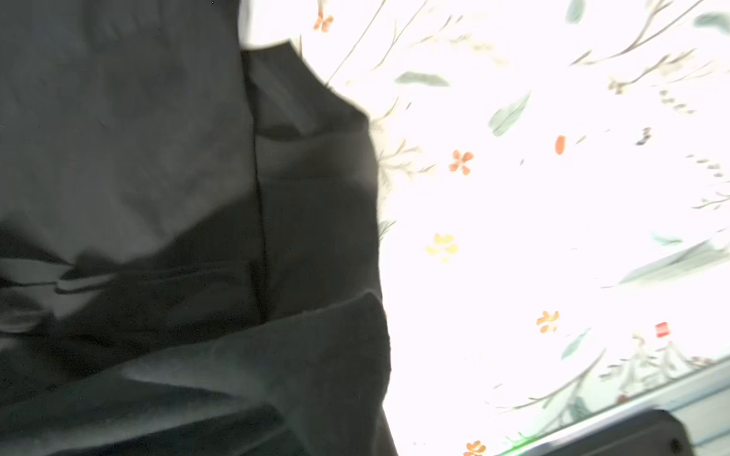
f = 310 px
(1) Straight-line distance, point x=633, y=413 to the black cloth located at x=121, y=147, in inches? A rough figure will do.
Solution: I get 13 inches.
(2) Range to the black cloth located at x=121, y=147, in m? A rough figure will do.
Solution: Roughly 0.17 meters from the viewpoint.
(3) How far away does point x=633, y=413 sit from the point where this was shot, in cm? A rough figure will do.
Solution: The depth is 20 centimeters.
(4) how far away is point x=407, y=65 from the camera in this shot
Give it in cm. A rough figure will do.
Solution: Looks like 17 centimeters.
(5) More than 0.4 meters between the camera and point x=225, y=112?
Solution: no
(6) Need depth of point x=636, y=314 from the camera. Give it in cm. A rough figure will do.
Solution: It's roughly 19 centimeters from the lens.
